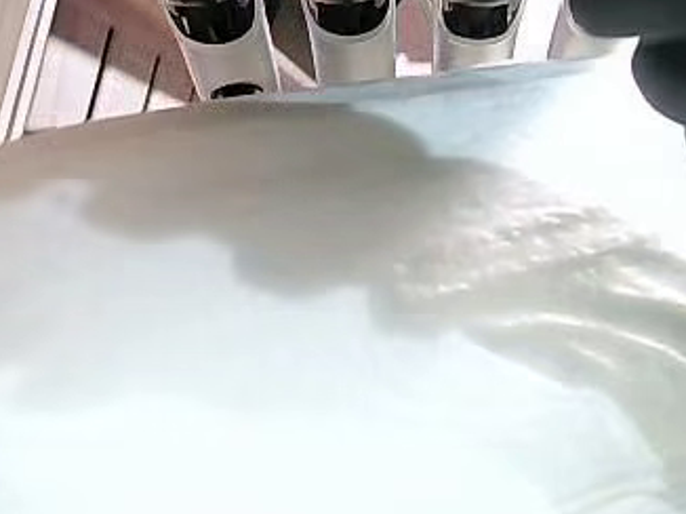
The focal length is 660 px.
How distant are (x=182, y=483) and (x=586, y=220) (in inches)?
2.67

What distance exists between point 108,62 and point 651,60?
27.07 inches

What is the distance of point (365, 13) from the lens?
11.2cm

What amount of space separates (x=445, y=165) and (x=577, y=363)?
0.118ft

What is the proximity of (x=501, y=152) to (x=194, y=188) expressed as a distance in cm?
4.7

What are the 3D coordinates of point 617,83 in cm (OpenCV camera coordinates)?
(4.6, -2.9, 10.9)

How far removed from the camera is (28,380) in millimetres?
83

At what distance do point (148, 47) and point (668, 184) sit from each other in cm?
69.9

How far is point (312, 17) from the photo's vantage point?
0.381ft

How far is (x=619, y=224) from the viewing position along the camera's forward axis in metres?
0.098

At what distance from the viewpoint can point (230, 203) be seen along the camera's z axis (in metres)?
0.095

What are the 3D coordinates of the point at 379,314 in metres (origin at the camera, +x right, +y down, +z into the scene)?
(0.005, 0.008, 0.089)

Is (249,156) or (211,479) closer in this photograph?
(211,479)

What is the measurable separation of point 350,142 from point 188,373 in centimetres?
4.3

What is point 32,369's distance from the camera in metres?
0.083

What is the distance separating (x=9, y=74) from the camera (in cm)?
44.7

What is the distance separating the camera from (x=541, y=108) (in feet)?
0.352

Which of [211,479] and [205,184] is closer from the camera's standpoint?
[211,479]

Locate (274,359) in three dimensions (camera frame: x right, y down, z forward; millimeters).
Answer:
(-9, 13, 86)

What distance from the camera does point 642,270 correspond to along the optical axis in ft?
0.312
